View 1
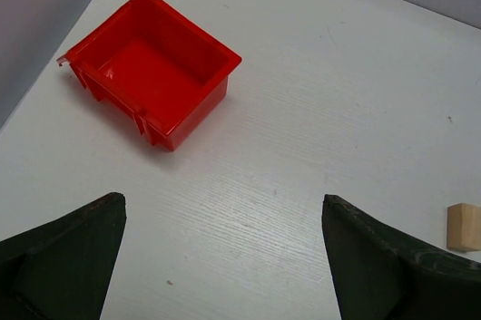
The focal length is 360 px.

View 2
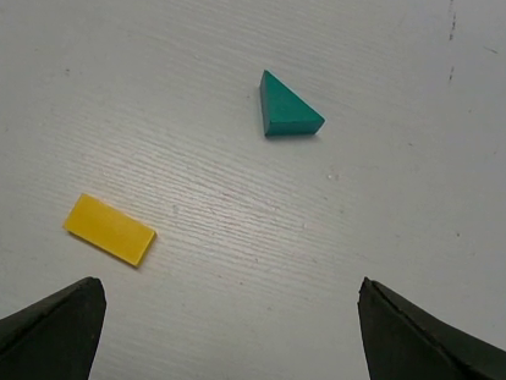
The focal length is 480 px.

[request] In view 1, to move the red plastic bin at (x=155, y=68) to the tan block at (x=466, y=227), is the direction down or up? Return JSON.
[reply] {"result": "down"}
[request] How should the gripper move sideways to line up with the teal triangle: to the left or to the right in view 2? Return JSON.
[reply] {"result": "right"}
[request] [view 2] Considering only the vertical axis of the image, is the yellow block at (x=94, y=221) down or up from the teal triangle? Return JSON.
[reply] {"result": "down"}
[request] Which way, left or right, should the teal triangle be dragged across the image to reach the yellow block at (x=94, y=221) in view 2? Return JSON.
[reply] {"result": "left"}
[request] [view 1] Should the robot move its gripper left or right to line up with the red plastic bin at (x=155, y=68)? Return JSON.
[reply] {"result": "left"}
